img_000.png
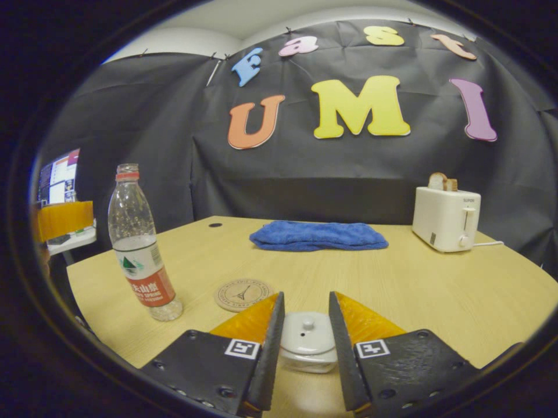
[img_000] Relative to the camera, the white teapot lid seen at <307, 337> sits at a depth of 87 mm.
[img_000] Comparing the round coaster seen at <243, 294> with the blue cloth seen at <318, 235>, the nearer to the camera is the round coaster.
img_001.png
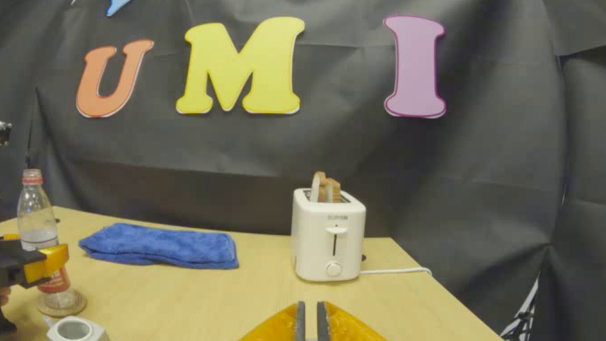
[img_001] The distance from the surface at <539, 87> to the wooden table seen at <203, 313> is 960 mm.
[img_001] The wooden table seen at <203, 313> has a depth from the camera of 377 mm.
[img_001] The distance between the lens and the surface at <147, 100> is 771 mm.
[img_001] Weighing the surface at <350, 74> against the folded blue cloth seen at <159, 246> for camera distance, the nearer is the folded blue cloth seen at <159, 246>.
